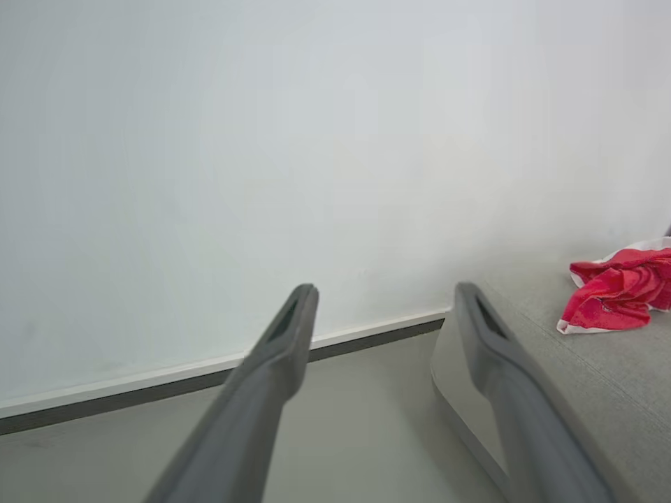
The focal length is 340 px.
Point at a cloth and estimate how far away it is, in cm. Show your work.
Pixel: (655, 274)
Opposite edges: (623, 249), (647, 323)
Size in pixels = √((647 - 623)² + (323 - 249)²) = 78 px
Actual size ≈ 10.2 cm
Distance from the camera = focal length · actual size / size in pixels = 340 · 10.2 / 78 = 44.5 cm
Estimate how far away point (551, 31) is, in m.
0.626
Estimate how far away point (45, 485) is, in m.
0.436
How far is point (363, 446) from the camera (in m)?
0.583
